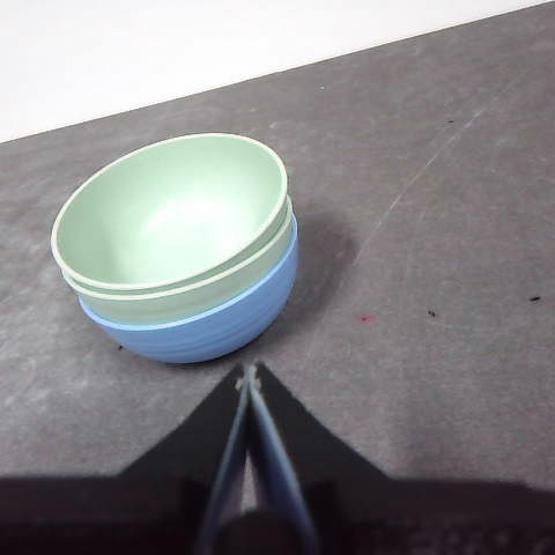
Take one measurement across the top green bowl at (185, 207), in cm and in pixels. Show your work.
Actual span: about 13.1 cm
Edge pixels: (54, 252), (286, 174)
Span in the image = sqrt((286 - 54)^2 + (252 - 174)^2) = 245 px
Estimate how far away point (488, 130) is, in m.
0.434
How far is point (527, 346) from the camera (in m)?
0.258
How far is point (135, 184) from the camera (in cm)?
34.1
